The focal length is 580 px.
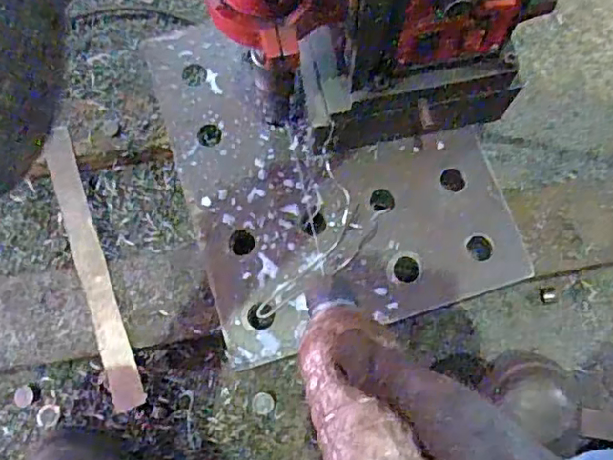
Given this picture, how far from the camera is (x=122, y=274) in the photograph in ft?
2.016

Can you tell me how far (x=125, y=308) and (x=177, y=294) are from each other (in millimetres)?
56

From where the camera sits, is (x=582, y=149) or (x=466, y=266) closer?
(x=466, y=266)

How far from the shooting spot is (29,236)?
66.6 centimetres

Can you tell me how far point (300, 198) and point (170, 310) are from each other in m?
0.179

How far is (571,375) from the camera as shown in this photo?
62.5 cm

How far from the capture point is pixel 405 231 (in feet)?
1.909

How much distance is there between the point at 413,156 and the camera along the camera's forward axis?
59.9 cm

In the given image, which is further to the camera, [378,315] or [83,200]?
[83,200]

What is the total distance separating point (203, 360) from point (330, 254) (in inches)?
7.44

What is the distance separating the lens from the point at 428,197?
59.2cm

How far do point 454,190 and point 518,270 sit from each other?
3.92 inches

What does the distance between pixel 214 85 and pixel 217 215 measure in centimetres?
14.6

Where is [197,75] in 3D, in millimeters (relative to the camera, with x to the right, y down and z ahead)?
(-116, -165, 623)

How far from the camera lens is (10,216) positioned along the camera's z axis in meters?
0.670

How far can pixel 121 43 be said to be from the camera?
0.732 m

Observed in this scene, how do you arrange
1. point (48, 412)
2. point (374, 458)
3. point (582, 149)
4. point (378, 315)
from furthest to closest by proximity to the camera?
point (582, 149) → point (48, 412) → point (378, 315) → point (374, 458)

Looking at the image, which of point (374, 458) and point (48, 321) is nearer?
point (374, 458)

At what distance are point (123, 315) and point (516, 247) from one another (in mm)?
404

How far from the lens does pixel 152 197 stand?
2.226 ft

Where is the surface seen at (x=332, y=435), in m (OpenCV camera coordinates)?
(0.014, 0.113, 0.322)

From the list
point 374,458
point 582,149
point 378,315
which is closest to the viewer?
point 374,458

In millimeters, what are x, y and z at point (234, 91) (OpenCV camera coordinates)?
(-77, -146, 618)
